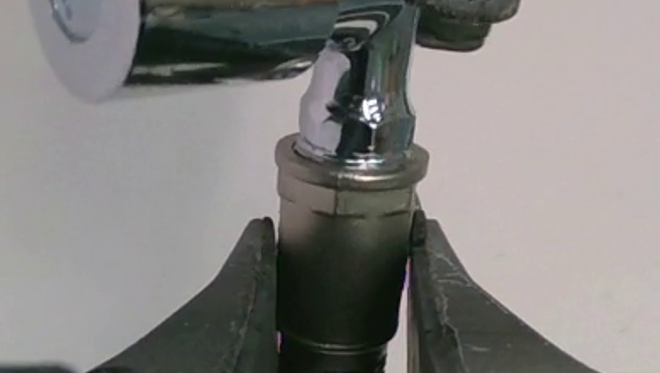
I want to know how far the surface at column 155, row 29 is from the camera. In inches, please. 3.5 in, roughly.
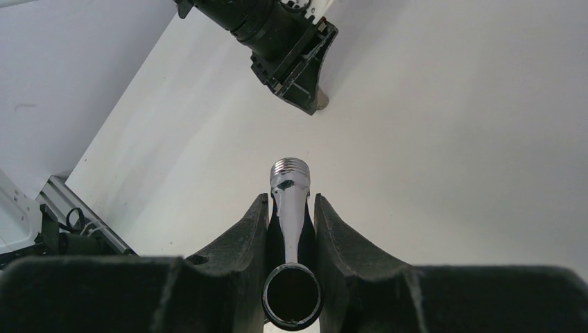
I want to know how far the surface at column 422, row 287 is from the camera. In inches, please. 1.3 in, roughly.
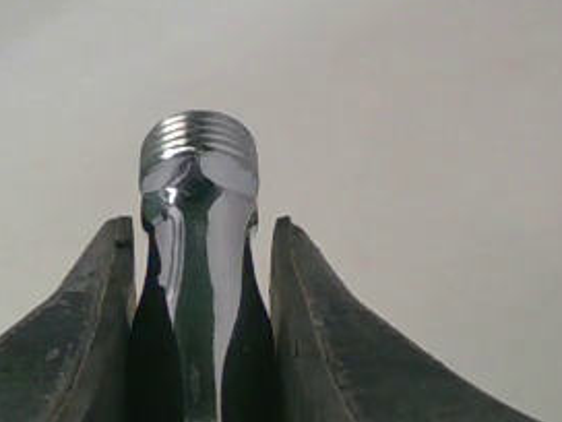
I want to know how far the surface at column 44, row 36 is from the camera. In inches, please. 21.7 in, roughly.
